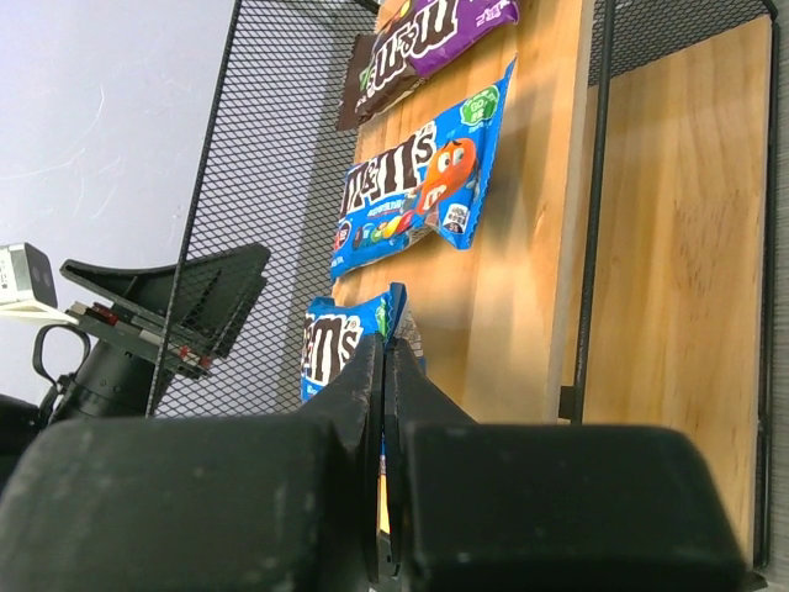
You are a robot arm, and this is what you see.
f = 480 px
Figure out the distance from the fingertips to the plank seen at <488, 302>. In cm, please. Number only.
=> 4.4
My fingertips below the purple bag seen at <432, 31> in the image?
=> yep
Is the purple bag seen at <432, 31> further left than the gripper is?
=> nope
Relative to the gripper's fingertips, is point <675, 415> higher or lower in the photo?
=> lower
